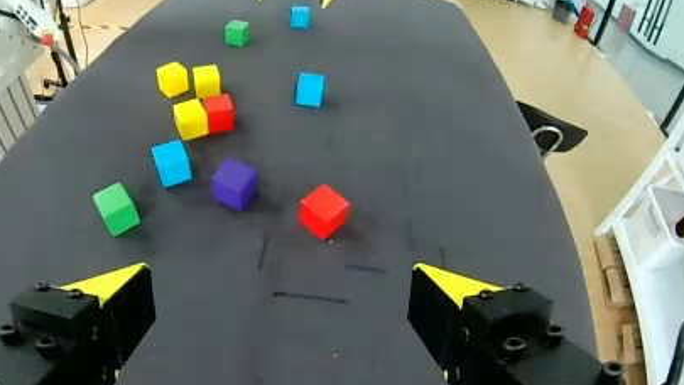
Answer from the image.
If the blue cube at (169,156) is handed over to where the red cube at (323,211) sits, which way does it travel in the image, left or right? Return JSON.
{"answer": "right"}
To put the purple cube at (233,181) on the opposite side of the green cube at (117,208) in the camera's view, should it be moved left or right? Return JSON.
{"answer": "left"}
Which of the purple cube at (233,181) or the green cube at (117,208) does not have the other one to its right, from the camera's view? Return JSON.
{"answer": "the purple cube"}
If a flashlight at the red cube at (323,211) were aimed straight at the blue cube at (169,156), which way across the photo would its beam point, left or right? Return JSON.
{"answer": "left"}
